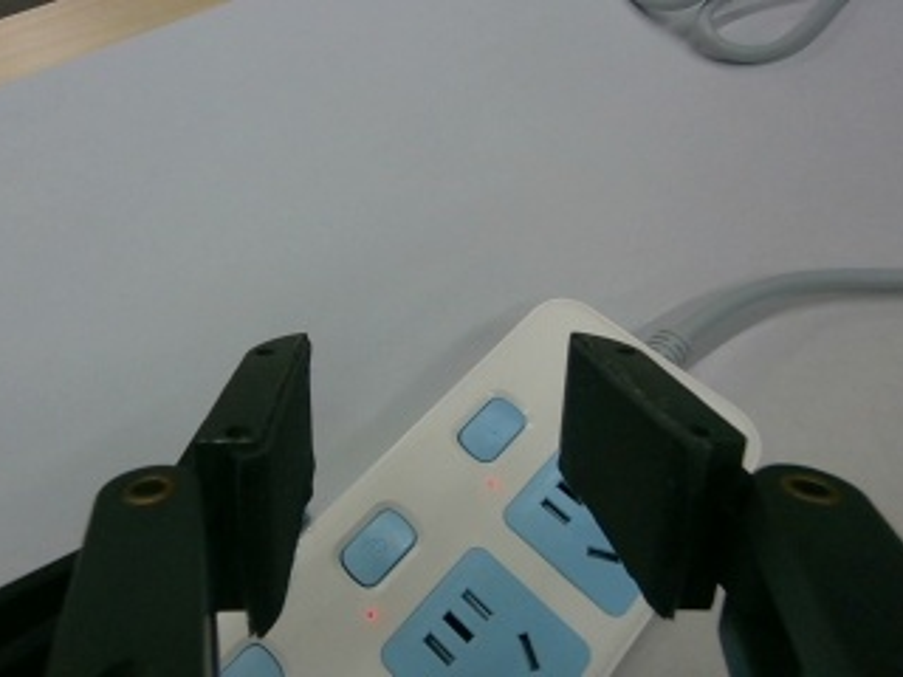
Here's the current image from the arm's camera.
| object width the blue switch button @ (379, 545) (centimeters) | 1.1 |
| the blue switch button @ (379, 545) estimated length (centimeters) | 1.7 |
